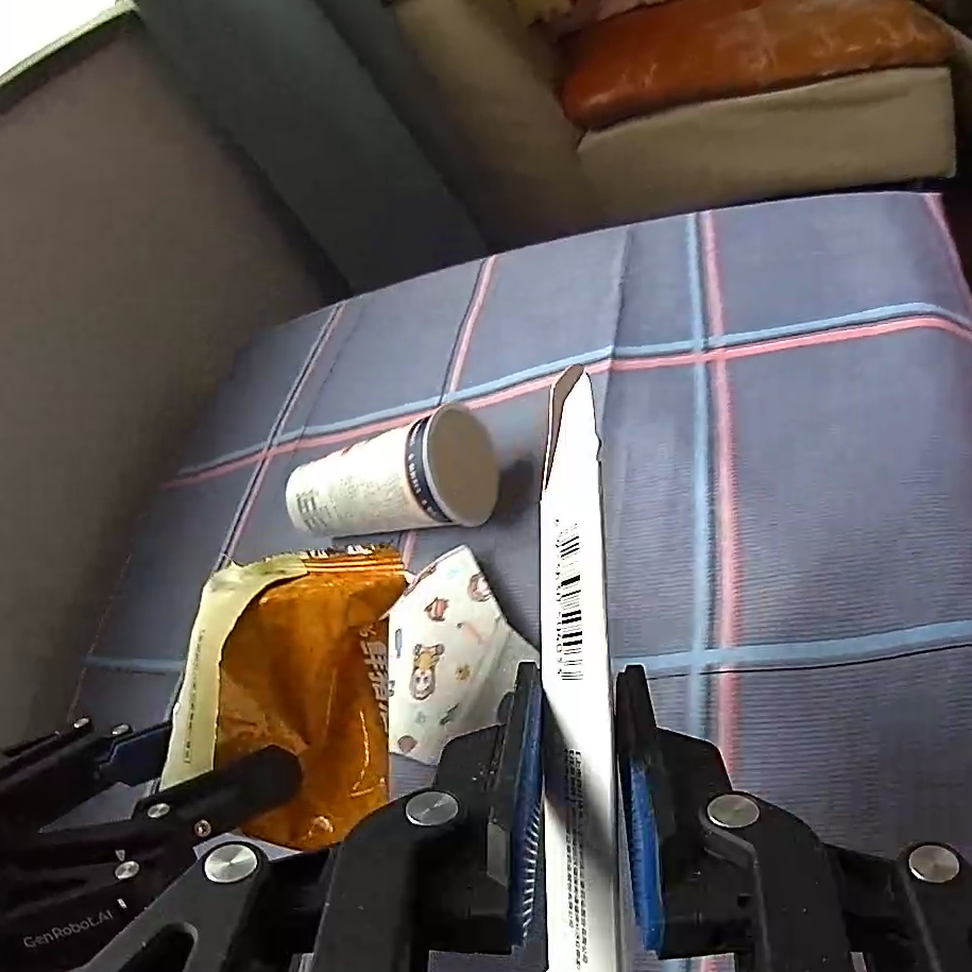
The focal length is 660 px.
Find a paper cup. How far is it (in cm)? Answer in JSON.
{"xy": [428, 474], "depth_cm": 27.9}
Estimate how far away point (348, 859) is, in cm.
6.6
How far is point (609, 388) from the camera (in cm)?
33.1
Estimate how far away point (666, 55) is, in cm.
83.7
